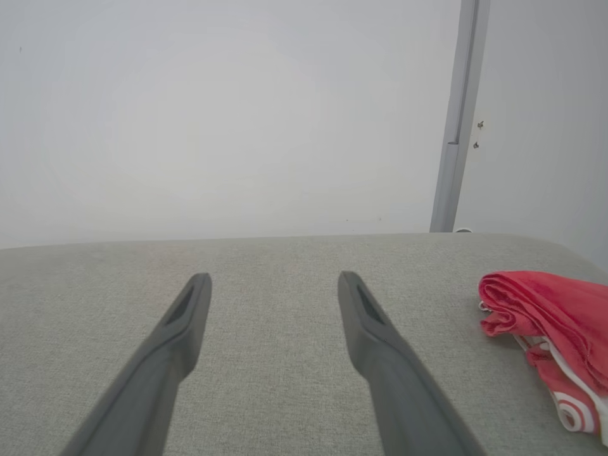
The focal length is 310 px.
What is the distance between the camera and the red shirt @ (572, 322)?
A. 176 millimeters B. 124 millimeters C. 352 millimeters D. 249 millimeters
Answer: D
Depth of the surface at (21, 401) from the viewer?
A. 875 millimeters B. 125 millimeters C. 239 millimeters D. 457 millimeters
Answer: C
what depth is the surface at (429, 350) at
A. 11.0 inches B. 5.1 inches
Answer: A
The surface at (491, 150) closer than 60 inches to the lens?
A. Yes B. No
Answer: A
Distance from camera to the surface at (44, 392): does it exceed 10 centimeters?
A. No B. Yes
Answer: B
